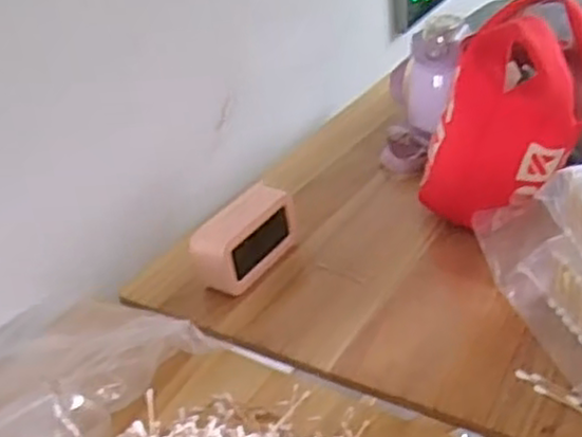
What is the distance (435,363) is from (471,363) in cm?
3.8

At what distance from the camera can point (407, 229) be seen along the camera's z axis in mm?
964

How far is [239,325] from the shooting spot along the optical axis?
85.0 centimetres

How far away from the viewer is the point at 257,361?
0.78 meters

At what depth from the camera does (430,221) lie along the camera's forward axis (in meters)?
0.97

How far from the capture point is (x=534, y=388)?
701 mm

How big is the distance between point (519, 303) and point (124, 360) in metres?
0.42

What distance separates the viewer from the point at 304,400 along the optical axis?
2.352ft

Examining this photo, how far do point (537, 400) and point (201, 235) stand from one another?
411 millimetres

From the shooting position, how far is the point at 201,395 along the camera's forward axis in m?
0.74

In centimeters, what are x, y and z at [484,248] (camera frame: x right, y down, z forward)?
(23.8, 3.5, 89.1)

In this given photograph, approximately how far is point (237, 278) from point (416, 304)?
0.21m

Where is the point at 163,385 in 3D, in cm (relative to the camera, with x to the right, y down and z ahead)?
(-12.5, 16.9, 75.9)

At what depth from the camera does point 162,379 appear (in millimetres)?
765

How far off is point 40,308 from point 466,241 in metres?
0.52

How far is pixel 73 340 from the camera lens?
2.684 ft

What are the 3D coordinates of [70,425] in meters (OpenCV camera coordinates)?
(-0.186, 0.180, 0.661)
